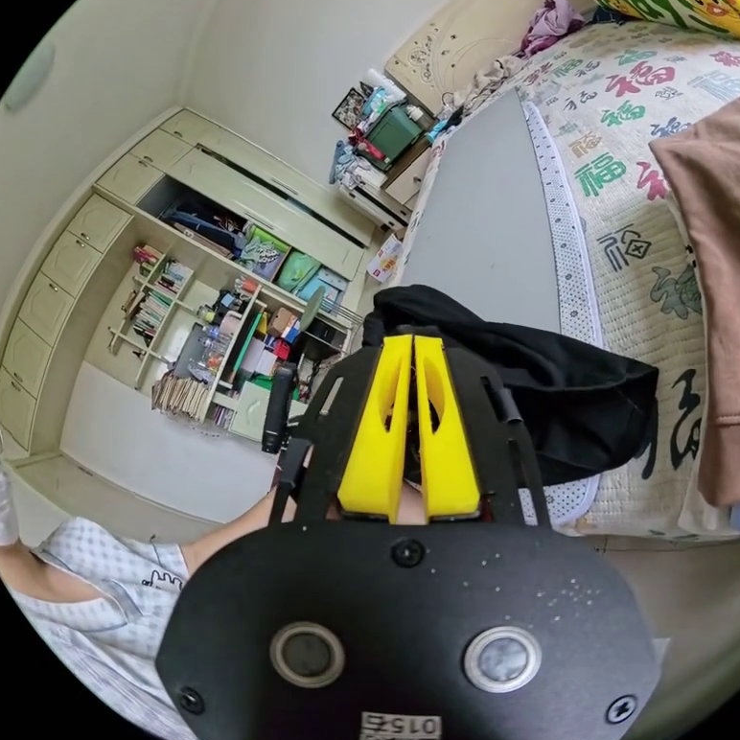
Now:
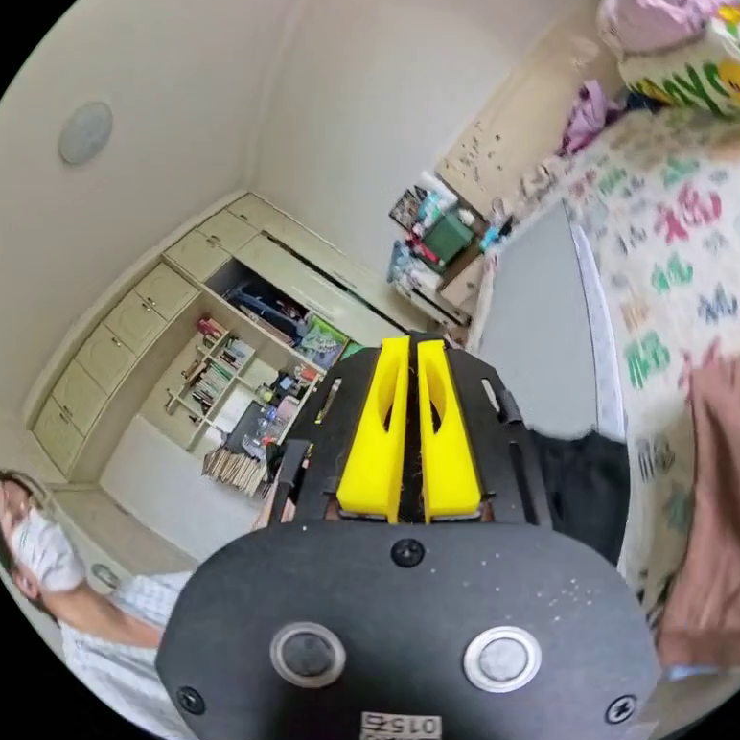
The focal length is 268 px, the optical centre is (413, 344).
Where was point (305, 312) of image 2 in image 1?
[243, 222]
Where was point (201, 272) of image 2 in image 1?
[133, 195]
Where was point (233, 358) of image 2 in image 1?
[171, 282]
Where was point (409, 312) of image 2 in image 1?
[354, 218]
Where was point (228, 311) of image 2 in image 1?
[164, 231]
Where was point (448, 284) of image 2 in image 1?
[393, 180]
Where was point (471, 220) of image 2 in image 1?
[419, 116]
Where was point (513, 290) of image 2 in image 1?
[459, 161]
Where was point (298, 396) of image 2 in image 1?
[240, 310]
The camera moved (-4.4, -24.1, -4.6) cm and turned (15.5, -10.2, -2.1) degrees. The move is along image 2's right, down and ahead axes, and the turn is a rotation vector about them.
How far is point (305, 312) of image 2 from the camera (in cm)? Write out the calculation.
In image 1: (243, 222)
Lens distortion: too large to triangulate
Estimated depth: about 286.7 cm
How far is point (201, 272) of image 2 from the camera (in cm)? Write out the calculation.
In image 1: (133, 195)
Lens distortion: too large to triangulate
Estimated depth: about 220.0 cm
